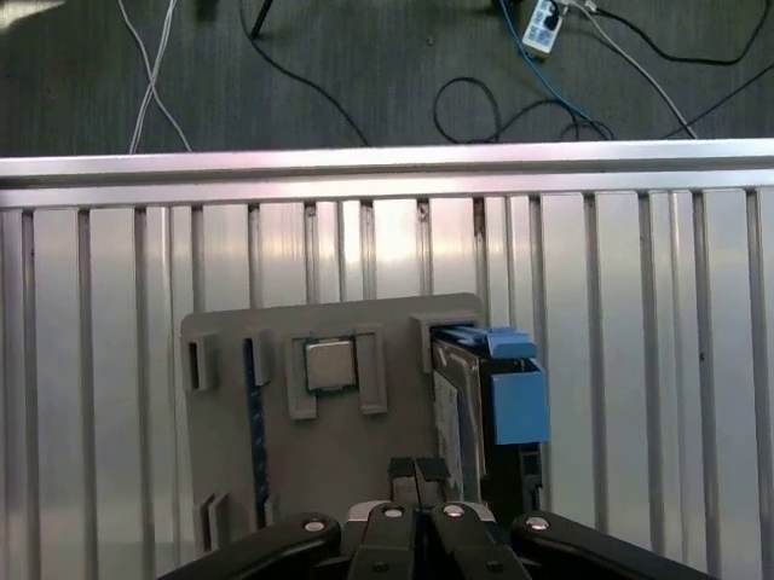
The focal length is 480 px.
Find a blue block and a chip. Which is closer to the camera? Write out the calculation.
Blue block: at (518, 405), depth ≈ 17.9 cm
Chip: at (329, 363), depth ≈ 31.9 cm
Compare the depths: 17.9 < 31.9
Closer: blue block
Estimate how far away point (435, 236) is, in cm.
34.1
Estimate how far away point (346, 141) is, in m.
1.18
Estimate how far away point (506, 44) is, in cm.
119.3
